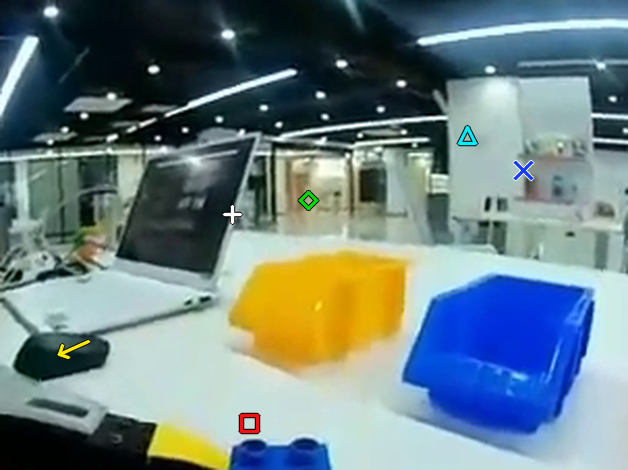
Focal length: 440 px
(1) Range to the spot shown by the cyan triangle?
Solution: From the viewpoint of this photo, the spot shown by the cyan triangle is 503.5 centimeters away.
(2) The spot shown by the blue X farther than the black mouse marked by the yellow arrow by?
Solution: The difference in camera distance, the spot shown by the blue X minus the black mouse marked by the yellow arrow, is 338.6 centimeters.
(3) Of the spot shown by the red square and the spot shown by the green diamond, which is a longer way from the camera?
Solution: Ranking the spot shown by the red square and the spot shown by the green diamond by depth, the farther comes out as the spot shown by the green diamond.
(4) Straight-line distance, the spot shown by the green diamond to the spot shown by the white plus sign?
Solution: Going straight from the spot shown by the green diamond to the spot shown by the white plus sign covers 449.8 centimeters.
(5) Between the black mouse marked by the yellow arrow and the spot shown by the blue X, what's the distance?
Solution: The distance separating the black mouse marked by the yellow arrow and the spot shown by the blue X is roughly 409.6 centimeters.
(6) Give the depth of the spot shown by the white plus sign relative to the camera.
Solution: The estimated depth of the spot shown by the white plus sign from the camera is 60.8 centimeters.
